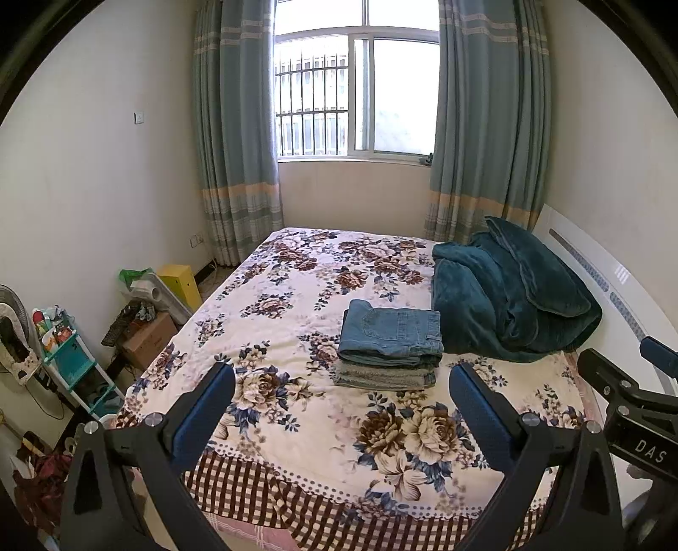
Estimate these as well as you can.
Depth of the patterned bedspread seen at (344, 467) from the viewer? No need to be exact. -> around 545 mm
From the camera's point of view, is the blue jeans seen at (387, 337) or the yellow box seen at (177, 278) farther away? -> the yellow box
Roughly how far is the yellow box seen at (177, 278) from the brown cardboard box seen at (147, 343) in the actual scene? No need to be exact. -> around 503 mm
